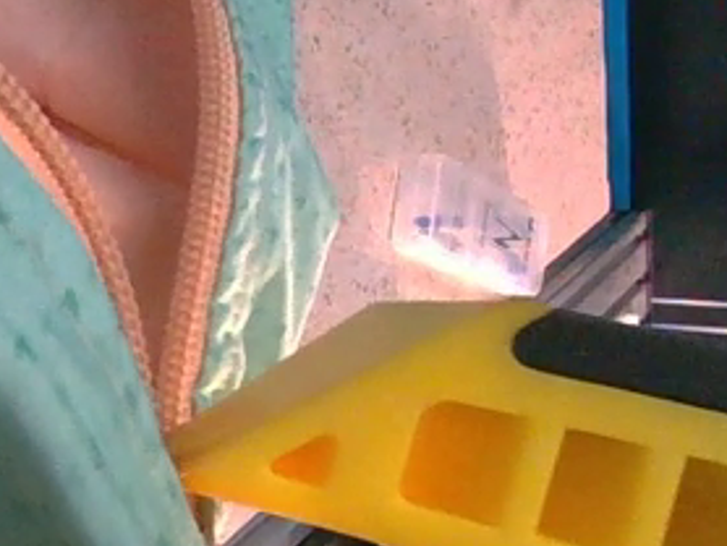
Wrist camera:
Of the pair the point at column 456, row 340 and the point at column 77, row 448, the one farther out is the point at column 456, row 340.
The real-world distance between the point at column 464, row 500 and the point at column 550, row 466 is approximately 0.9 cm.
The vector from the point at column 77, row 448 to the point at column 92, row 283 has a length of 1.7 cm.
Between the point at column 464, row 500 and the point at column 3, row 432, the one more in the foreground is the point at column 3, row 432.
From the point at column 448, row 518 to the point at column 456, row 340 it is 1.7 cm.
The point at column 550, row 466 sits 9.6 cm from the camera.
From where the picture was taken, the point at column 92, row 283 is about 8.9 cm away.
